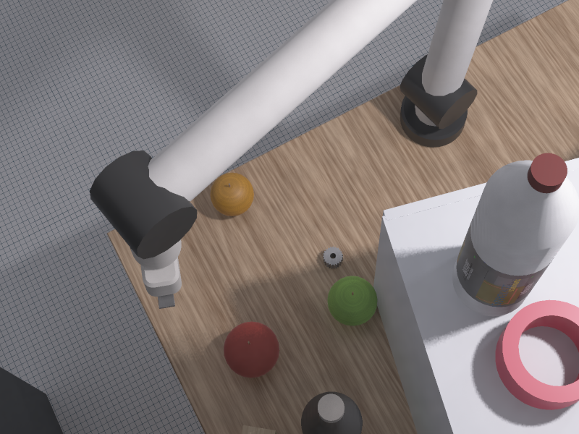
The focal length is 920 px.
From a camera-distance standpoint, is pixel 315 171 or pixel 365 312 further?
pixel 315 171

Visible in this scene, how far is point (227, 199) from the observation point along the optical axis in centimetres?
138.5

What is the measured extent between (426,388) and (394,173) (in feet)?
1.456

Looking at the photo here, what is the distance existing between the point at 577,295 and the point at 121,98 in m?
1.477

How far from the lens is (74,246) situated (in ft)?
6.969

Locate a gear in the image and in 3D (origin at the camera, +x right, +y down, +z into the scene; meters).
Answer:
(333,254), at (0.066, 0.057, 1.391)

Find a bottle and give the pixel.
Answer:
(331, 415)

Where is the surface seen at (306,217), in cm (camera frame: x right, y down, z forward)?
(2.7, 0.1, 142.9)

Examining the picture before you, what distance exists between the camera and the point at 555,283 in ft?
3.429

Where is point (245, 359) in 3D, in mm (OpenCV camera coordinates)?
(-61, 199, 1284)

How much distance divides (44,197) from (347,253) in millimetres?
1022

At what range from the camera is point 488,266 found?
0.898 metres

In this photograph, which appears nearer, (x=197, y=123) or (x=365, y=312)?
(x=197, y=123)

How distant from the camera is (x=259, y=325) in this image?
51.51 inches

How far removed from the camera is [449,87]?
1.330 m

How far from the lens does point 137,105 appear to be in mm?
2247

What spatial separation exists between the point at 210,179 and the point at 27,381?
121.7 centimetres

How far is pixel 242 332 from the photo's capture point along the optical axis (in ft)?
4.256

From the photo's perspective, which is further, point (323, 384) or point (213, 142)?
point (323, 384)
